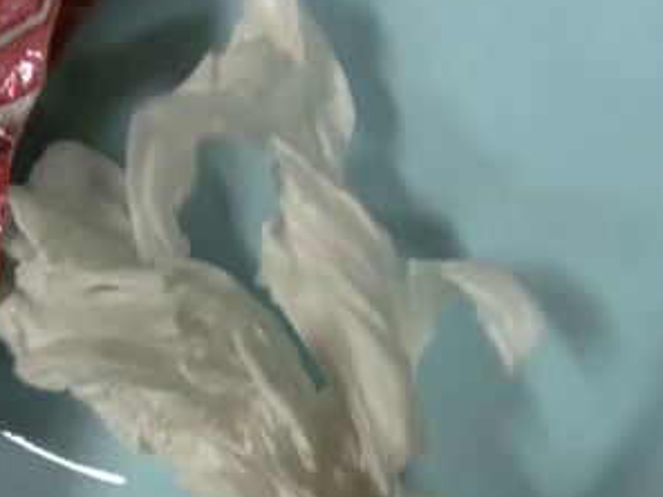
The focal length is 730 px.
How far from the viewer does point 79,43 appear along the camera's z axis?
0.11 metres

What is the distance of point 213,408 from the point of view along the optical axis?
0.10m

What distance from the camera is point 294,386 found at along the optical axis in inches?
3.90

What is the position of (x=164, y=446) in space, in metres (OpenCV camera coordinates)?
(-0.023, 0.028, 0.100)

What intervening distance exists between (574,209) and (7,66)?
0.07 meters

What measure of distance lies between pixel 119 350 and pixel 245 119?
0.04m

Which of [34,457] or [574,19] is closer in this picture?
[574,19]

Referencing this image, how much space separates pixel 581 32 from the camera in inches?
3.50

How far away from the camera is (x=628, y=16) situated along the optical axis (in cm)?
8.7

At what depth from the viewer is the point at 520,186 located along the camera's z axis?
0.10 m

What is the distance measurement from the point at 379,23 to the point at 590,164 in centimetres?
3.3

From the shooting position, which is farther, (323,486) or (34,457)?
(34,457)

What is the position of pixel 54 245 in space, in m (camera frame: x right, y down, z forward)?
(-0.038, 0.000, 0.100)

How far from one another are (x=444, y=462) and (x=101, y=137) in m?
0.07

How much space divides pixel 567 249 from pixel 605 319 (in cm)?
1.1

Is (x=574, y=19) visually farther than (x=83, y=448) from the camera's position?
No

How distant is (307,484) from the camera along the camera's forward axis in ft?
0.30

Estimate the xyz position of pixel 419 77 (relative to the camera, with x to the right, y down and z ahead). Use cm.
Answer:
(1.2, -2.2, 9.7)

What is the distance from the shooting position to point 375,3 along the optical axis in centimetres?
9.7

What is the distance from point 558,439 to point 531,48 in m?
0.05

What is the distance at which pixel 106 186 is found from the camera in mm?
105
